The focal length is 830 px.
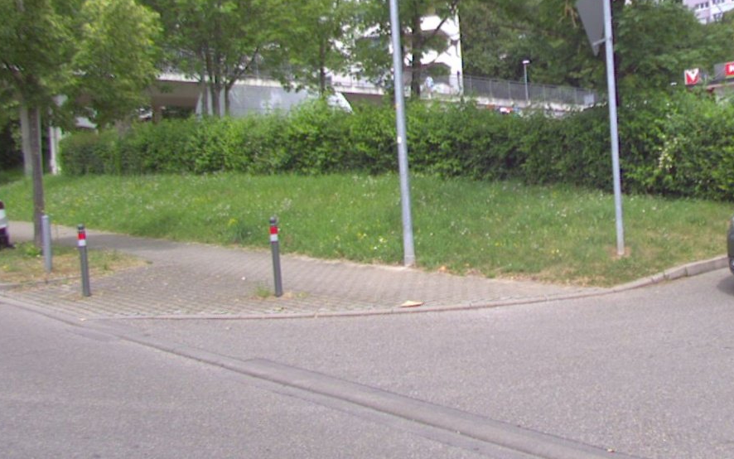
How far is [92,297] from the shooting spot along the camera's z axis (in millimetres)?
10878

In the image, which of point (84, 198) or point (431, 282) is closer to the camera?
point (431, 282)

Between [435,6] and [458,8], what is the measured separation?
4.05 ft

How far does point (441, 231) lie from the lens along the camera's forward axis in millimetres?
11971

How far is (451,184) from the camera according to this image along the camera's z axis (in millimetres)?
15433

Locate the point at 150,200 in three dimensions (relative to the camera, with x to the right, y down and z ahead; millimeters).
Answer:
(-5195, -717, 21159)

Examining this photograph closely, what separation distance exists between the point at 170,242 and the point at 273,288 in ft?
22.6

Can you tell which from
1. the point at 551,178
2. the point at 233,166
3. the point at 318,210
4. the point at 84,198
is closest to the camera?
the point at 551,178

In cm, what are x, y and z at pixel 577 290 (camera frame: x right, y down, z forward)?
(227, 64, 874)

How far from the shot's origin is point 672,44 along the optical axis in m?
12.4

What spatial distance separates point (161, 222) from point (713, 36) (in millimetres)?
11617

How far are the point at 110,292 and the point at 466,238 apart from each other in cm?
463

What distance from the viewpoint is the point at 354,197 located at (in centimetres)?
1588

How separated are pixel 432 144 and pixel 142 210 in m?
7.67

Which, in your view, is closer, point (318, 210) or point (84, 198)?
point (318, 210)

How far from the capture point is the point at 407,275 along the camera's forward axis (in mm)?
10611

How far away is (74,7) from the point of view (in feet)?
48.1

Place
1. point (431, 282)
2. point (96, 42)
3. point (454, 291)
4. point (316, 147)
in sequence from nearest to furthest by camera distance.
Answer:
point (454, 291), point (431, 282), point (96, 42), point (316, 147)

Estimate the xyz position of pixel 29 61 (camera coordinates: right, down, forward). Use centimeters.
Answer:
(-534, -263, 1400)

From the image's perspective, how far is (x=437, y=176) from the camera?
15.6 m

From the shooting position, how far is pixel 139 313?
9583 mm

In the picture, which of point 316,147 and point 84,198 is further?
point 84,198

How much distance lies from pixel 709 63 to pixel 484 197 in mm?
4141
